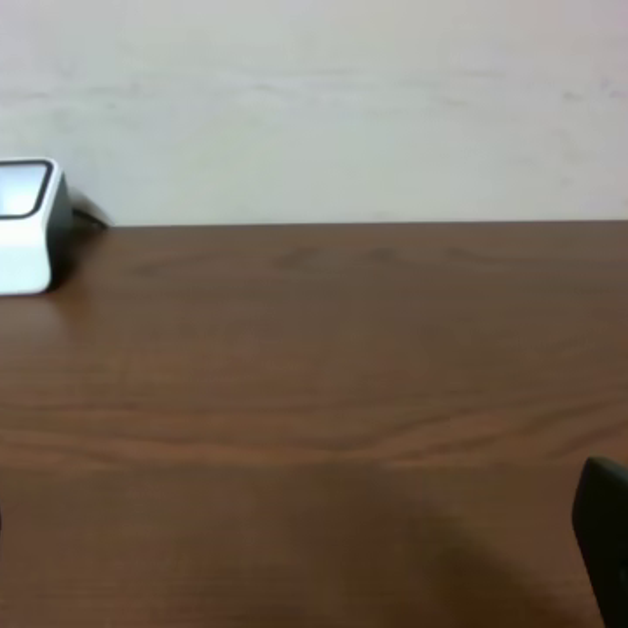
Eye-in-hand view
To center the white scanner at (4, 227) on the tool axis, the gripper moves 225 mm left and 57 mm down.
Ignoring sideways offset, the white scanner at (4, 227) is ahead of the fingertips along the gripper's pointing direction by 371 mm.
